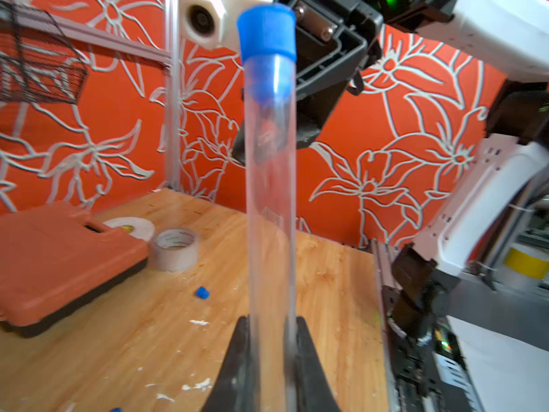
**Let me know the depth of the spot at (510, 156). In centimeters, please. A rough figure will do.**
30cm

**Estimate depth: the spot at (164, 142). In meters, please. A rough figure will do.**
0.82m

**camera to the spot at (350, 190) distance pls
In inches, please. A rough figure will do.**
28in

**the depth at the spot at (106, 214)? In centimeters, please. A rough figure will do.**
62cm

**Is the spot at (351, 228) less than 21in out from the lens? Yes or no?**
no

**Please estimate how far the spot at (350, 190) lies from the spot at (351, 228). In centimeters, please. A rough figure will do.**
12cm

